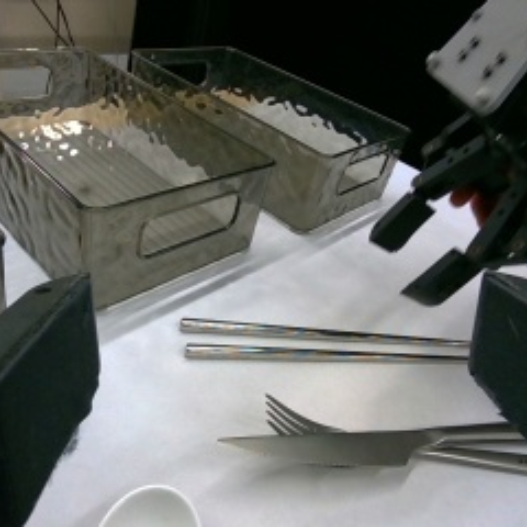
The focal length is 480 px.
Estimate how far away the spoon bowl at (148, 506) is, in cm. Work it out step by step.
Real size ≈ 3.2 cm
Opposite edges: (113, 505), (192, 505)
Size in the image = 192 − 113 = 79 px
Distance = focal length × real size / size in the image = 480 × 3.2 / 79 = 19.4 cm
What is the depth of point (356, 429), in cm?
26.7
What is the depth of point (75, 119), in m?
0.486
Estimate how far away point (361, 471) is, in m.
0.246
